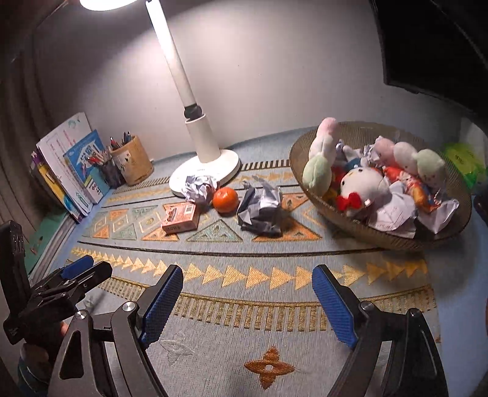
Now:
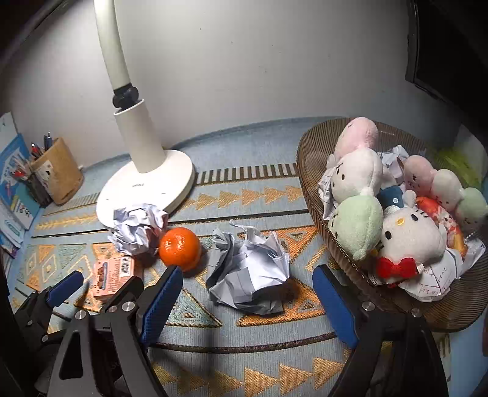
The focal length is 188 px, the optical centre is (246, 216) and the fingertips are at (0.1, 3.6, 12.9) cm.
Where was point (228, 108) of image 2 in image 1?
[264, 118]
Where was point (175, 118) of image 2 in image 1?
[227, 127]
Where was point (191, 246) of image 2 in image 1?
[232, 195]
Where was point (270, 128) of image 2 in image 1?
[295, 135]
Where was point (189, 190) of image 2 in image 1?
[235, 172]
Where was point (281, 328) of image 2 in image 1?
[279, 244]
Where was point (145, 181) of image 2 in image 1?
[206, 167]
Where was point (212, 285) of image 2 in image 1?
[240, 212]
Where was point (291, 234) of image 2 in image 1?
[296, 196]
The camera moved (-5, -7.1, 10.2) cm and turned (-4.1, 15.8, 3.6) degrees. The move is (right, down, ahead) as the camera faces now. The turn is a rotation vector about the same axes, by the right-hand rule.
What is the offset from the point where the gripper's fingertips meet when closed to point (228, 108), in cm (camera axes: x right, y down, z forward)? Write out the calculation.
In image 1: (264, 118)
Lens distortion: too large to triangulate
Depth ~ 26.2 cm
Right of the camera ~ -2.9 cm
Down from the camera ~ -17.1 cm
From the fingertips = (right, down, depth) - fingertips = (-2.9, -17.1, 26.2) - (0.1, 3.6, 12.9) = (-3.0, -20.7, 13.3) cm
Between the fingers? no
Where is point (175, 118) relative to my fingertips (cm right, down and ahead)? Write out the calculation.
In image 1: (227, 127)
Lens distortion: too large to triangulate
Depth ~ 26.5 cm
Right of the camera ~ -11.7 cm
Down from the camera ~ -16.2 cm
From the fingertips = (right, down, depth) - fingertips = (-11.7, -16.2, 26.5) - (0.1, 3.6, 12.9) = (-11.8, -19.8, 13.6) cm
Between the fingers? no
